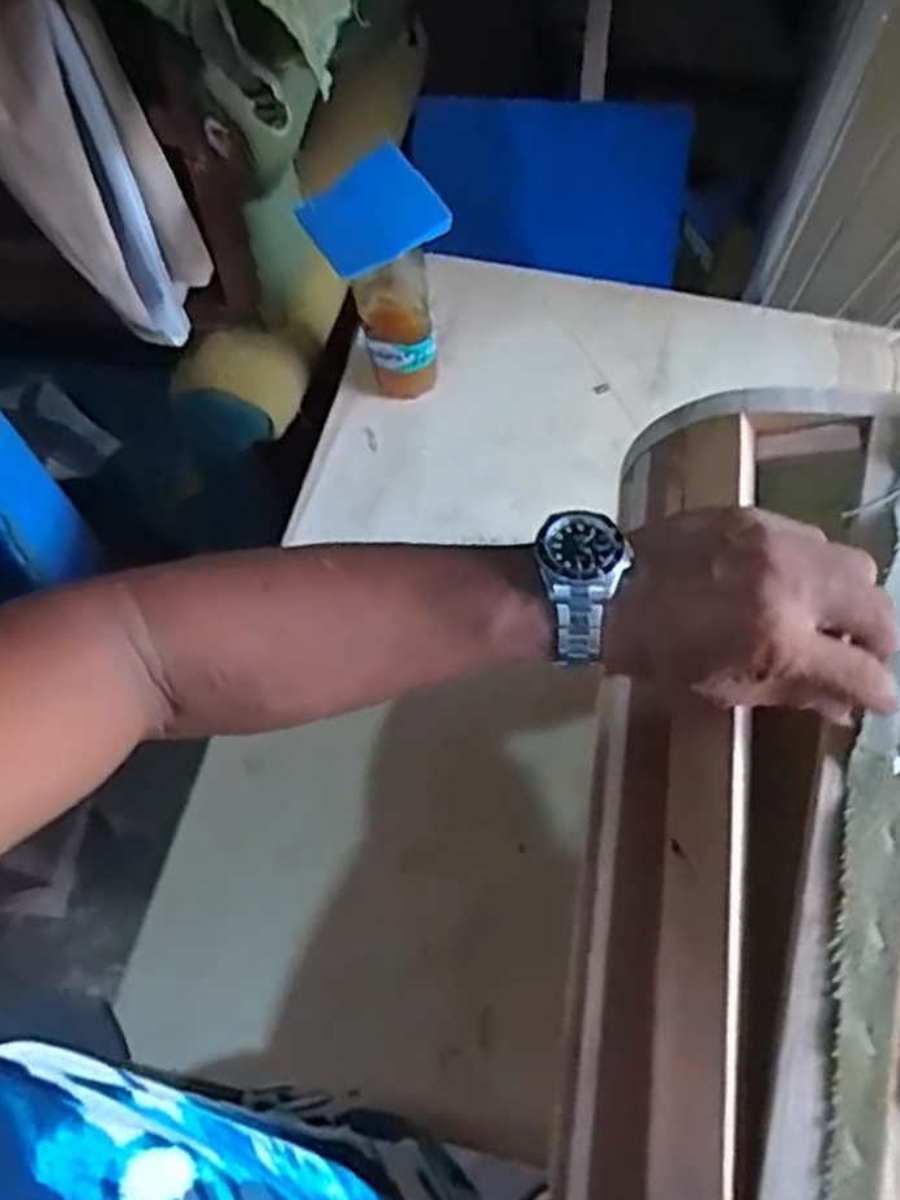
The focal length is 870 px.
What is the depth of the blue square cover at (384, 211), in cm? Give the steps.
Edge pixels: (324, 257), (427, 179)
Physical size ≈ 12.0 cm
Size in pixels = sqrt((427 - 324)^2 + (257 - 179)^2) = 129 px
Distance = focal length * physical size / size in pixels = 870 * 12.0 / 129 = 80.9 cm
